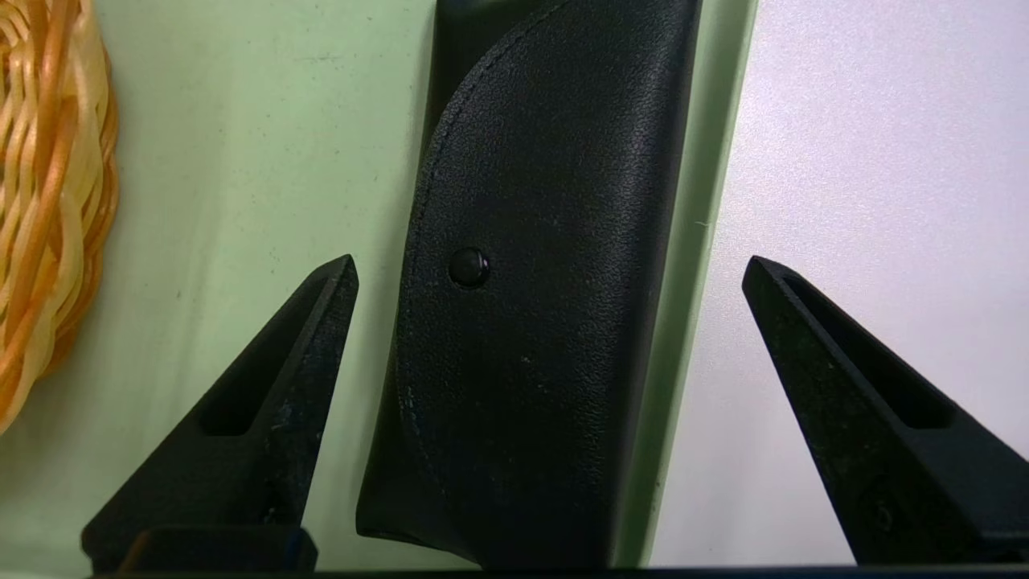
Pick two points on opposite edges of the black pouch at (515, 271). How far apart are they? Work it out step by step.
Real span: about 6.3 cm
Edges: (405, 254), (657, 294)
Apparent span = sqrt((657 - 405)^2 + (294 - 254)^2) = 255 px
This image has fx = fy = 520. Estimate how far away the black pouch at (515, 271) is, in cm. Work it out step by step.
Depth = focal length * real span / apparent span = 520 * 6.3 / 255 = 12.8 cm
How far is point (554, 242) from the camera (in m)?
0.122
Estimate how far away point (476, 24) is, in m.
0.136
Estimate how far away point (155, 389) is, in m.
0.152
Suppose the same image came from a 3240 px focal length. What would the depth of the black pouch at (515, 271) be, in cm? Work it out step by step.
Depth = focal length * real span / apparent span = 3240 * 6.3 / 255 = 80.0 cm
